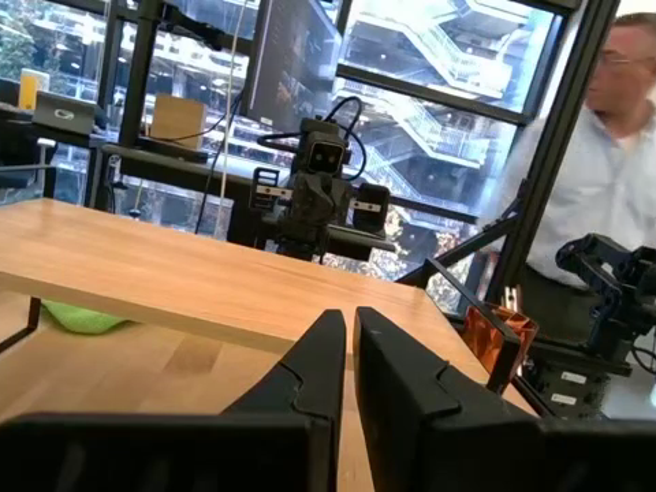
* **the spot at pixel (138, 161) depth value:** 1.13 metres
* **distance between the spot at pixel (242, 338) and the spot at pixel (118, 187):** 1.13 metres
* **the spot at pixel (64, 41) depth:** 2.90 metres
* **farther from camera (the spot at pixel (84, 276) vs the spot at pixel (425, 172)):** The spot at pixel (425, 172)
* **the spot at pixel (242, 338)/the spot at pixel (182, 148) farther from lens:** The spot at pixel (182, 148)
